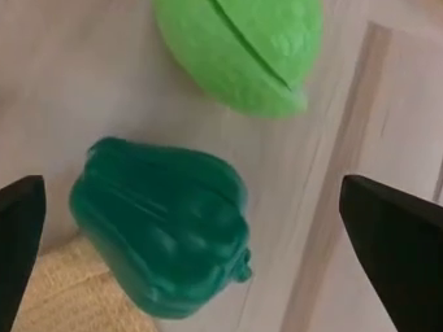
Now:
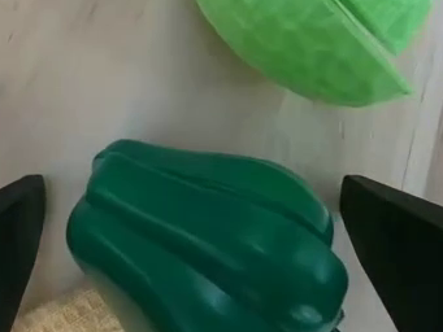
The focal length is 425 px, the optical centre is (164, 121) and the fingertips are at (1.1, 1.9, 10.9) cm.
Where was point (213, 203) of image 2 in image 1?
[169, 182]
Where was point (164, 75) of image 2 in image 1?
[137, 86]
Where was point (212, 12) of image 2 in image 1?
[174, 47]
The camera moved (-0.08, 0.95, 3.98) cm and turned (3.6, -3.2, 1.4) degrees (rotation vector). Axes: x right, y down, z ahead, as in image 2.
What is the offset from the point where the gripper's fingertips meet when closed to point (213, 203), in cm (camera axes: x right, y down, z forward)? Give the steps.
Match in image 1: (169, 182)
Lens distortion: small
Corrected for the turn = (169, 182) rotated by (-3.6, 3.2, -1.4) degrees = (195, 209)
Disparity in x = 195 - 213 = -18 px
Pixels from centre = 195 - 164 = 31 px
Depth = (focal length * move right - pixels from centre * move ahead) / disparity = (425 * (-0.08) - 31 * 3.98) / (-18) = (-34 - 123.38) / (-18) = -157.38 / (-18) = 8.7 cm
Right of the camera = (x - centre x) * depth / focal length = (213 - 164) * 8.7 / 425 = 1.0 cm
Down from the camera = (y - centre y) * depth / focal length = (203 - 121) * 8.7 / 425 = 1.7 cm
Offset = (right, down, depth) - fingertips = (1.0, 1.7, 8.7) - (1.1, 1.9, 10.9) = (-0.1, -0.2, -2.2) cm
Would the fingertips close on that exact spot? yes
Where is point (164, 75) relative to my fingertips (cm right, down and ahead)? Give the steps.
Match in image 1: (137, 86)
Lens distortion: small
Corrected for the turn = (137, 86) rotated by (-3.6, 3.2, -1.4) degrees = (160, 113)
Disparity in y = 113 - 75 = 38 px
Pixels from centre = 113 - 121 = -8 px
Depth = (focal length * move down - pixels from centre * move ahead) / disparity = (425 * 0.95 - (-8) * 3.98) / 38 = (403.75 - (-31.84)) / 38 = 435.59 / 38 = 11.5 cm
Right of the camera = (x - centre x) * depth / focal length = (164 - 164) * 11.5 / 425 = 0.0 cm
Down from the camera = (y - centre y) * depth / focal length = (75 - 121) * 11.5 / 425 = -1.2 cm
Offset = (right, down, depth) - fingertips = (0.0, -1.2, 11.5) - (1.1, 1.9, 10.9) = (-1.1, -3.1, 0.6) cm
Would the fingertips close on that exact spot? no
